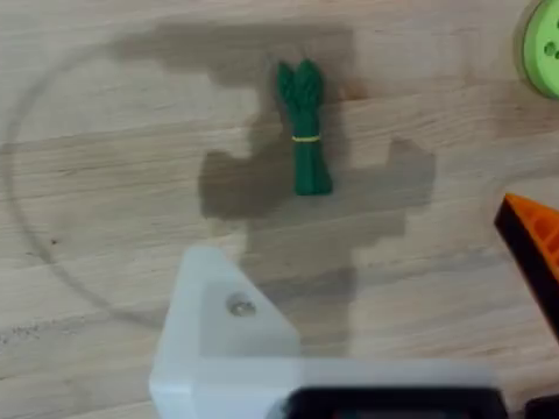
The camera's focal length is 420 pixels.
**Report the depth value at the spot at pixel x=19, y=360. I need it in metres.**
0.318 m

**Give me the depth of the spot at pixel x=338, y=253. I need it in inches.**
13.0 in

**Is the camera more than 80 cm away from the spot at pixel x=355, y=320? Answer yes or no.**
no

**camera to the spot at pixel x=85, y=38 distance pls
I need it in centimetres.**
27.5 cm

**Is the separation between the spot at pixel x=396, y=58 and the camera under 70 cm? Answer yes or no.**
yes

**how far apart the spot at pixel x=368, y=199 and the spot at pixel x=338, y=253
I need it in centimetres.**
4.8 cm

